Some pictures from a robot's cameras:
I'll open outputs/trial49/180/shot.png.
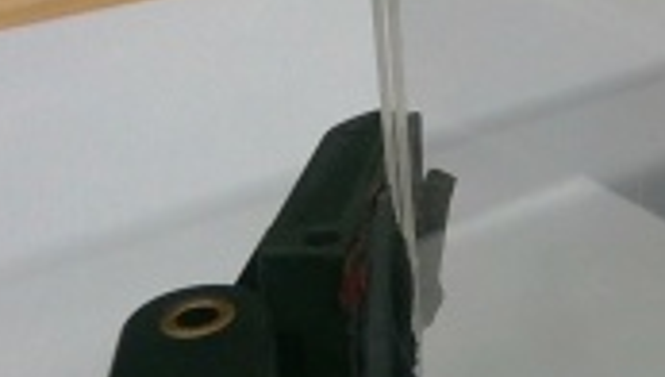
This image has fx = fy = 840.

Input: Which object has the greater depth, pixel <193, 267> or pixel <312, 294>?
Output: Pixel <193, 267>.
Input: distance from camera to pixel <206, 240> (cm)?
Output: 26.8 cm.
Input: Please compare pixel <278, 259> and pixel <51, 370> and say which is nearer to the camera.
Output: Pixel <278, 259>.
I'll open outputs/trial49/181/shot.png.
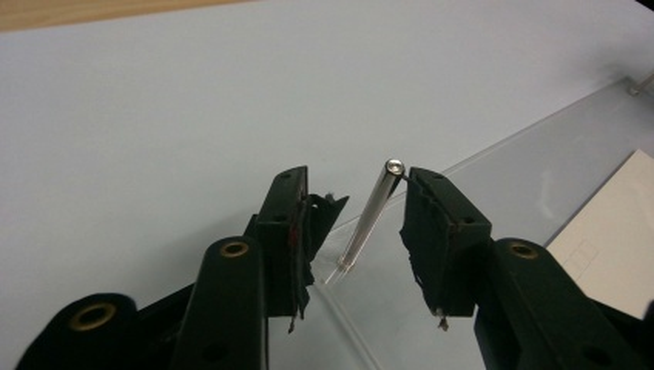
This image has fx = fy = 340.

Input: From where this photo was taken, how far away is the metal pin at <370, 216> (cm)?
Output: 11.1 cm.
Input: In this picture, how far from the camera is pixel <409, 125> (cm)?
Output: 21.1 cm.
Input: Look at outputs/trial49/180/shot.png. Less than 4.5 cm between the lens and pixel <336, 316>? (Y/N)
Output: N.
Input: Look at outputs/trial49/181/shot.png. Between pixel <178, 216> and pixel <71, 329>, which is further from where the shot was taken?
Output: Pixel <178, 216>.
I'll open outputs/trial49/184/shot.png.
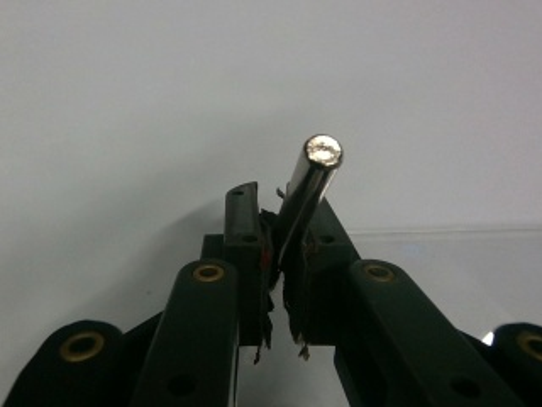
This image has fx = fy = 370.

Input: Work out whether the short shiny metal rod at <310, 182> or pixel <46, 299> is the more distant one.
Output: Pixel <46, 299>.
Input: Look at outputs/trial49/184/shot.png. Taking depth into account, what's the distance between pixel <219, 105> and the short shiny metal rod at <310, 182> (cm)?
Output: 8.9 cm.
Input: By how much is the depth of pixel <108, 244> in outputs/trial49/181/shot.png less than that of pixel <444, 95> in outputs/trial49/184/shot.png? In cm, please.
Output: 2.8 cm.
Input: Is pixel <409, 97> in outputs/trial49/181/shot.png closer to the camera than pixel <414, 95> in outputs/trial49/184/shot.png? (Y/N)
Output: N.
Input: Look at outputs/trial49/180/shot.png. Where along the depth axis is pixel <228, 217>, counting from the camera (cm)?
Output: 27.4 cm.
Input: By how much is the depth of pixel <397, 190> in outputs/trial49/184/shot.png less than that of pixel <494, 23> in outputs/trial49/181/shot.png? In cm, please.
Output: 17.9 cm.
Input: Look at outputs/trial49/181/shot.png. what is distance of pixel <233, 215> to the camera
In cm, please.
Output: 15.4 cm.
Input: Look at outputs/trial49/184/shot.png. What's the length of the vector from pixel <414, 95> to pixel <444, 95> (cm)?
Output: 1.4 cm.
